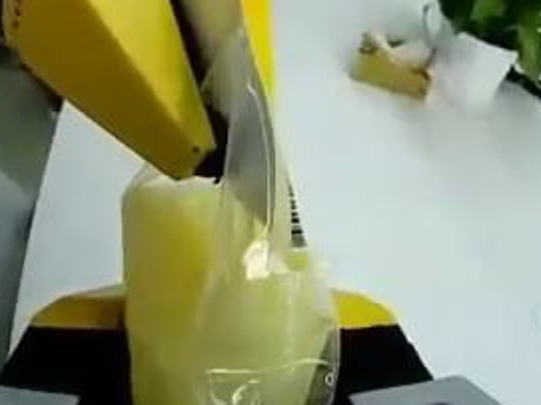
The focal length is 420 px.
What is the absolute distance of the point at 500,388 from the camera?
378 mm

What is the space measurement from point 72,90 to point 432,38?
0.722 meters

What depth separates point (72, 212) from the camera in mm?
449

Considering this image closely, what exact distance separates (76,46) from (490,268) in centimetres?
52.9

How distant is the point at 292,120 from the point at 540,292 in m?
0.424

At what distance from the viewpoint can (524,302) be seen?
0.445 meters

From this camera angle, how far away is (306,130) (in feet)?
1.919

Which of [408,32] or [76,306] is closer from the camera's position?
[76,306]

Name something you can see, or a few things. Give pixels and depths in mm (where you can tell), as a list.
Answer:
- yellowish silicone block (222, 342)
- long white worktop (452, 232): 504 mm
- clear plastic bag (242, 102)

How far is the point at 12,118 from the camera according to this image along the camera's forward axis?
1597 millimetres

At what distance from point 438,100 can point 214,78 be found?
70.1 centimetres

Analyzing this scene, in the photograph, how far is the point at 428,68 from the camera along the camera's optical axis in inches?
24.93

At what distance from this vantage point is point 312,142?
574 mm

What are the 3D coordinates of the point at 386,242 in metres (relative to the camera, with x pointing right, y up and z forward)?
(0.136, -0.051, 0.485)

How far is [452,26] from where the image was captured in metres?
0.585

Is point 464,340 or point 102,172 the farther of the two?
point 102,172

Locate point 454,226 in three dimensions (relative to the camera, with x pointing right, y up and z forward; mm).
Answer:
(236, -41, 510)
